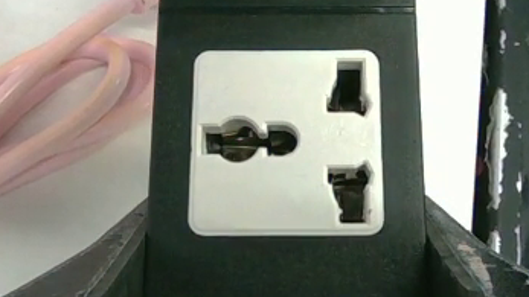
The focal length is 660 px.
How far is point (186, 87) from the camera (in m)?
0.119
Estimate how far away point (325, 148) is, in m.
0.116
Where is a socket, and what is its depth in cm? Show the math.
Position in the image: (287, 160)
Endpoints: (192, 143), (381, 143)
Apparent size = 381 - 192 = 189 px
Physical size: about 3.3 cm
Distance from the camera = focal length * physical size / apparent size = 660 * 3.3 / 189 = 11.5 cm
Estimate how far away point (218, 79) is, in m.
0.119
